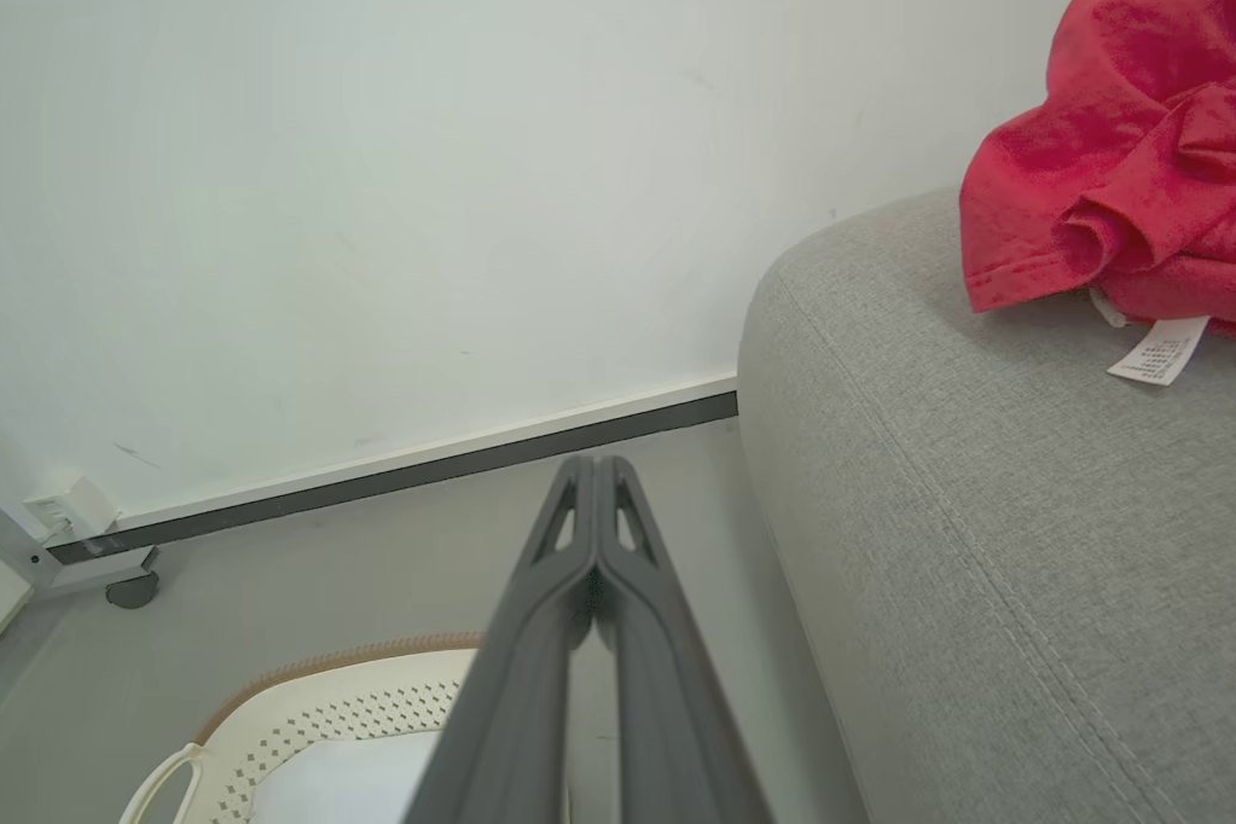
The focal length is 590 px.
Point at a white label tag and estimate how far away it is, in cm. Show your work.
Pixel: (1156, 352)
Edge pixels: (1134, 381), (1197, 318)
Size in pixels = √((1197 - 1134)² + (381 - 318)²) = 89 px
Actual size ≈ 3.3 cm
Depth = focal length × actual size / size in pixels = 590 × 3.3 / 89 = 21.9 cm
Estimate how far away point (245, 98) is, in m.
0.597
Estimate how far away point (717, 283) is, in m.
0.728
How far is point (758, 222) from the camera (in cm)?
68.3
